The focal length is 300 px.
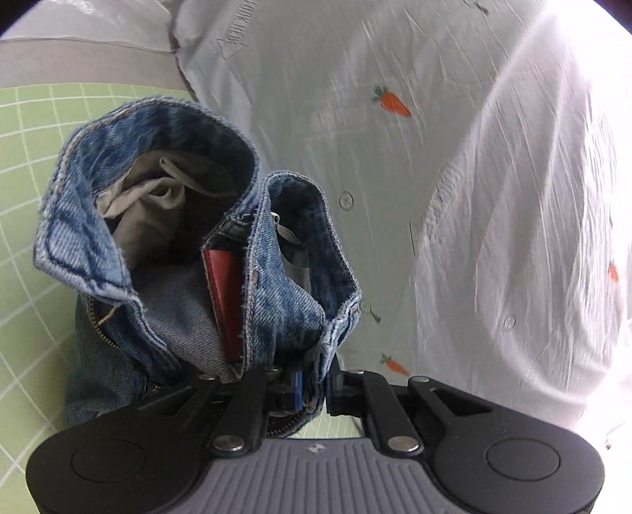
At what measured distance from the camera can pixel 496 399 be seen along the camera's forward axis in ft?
1.604

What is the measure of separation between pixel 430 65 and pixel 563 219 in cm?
32.2

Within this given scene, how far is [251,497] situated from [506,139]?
19.13 inches

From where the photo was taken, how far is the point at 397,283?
0.459 m

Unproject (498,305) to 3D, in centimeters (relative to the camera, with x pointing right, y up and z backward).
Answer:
(29.9, -3.1, -41.3)

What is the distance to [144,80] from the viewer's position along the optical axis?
302 mm

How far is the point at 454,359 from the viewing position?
479 mm

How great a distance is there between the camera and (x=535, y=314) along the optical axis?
0.404 metres

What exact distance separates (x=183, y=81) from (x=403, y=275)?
509mm

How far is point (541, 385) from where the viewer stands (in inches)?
17.54

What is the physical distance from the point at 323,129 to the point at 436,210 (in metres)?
0.214

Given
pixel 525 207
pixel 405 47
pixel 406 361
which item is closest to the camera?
pixel 405 47

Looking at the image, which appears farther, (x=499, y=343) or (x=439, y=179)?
(x=499, y=343)

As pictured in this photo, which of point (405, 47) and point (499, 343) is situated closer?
point (405, 47)

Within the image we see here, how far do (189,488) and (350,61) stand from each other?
1.638ft

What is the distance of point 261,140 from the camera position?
45.6 centimetres

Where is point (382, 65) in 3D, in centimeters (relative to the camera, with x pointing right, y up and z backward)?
(10.1, 33.0, -34.2)

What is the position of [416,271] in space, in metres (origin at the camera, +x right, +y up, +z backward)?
(0.158, 0.023, -0.437)

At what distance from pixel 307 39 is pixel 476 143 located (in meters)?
0.313

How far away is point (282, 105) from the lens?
0.419 metres

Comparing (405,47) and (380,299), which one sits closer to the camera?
(405,47)

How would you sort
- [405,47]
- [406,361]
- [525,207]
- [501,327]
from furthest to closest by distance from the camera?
[406,361], [501,327], [525,207], [405,47]

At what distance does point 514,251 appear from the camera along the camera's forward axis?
382mm
